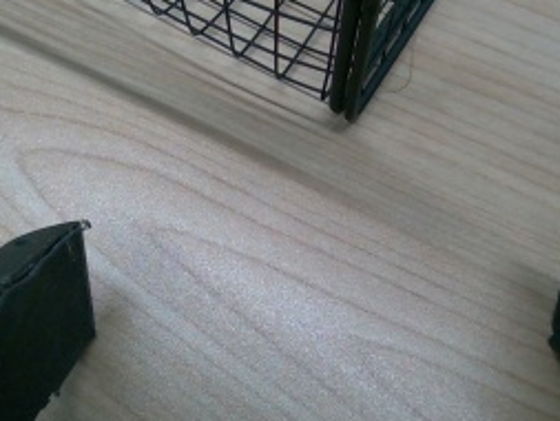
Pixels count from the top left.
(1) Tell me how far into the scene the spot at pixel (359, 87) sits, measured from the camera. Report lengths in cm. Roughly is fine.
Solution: 11 cm.
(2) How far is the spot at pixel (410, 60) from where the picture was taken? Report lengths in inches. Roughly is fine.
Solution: 5 in.
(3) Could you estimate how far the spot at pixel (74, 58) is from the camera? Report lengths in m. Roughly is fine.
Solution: 0.13 m.
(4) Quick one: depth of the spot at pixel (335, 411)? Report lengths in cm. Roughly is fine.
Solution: 9 cm.
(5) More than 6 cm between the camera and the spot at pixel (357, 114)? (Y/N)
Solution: Y.
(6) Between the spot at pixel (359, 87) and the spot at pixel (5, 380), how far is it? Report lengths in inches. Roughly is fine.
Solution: 3 in.
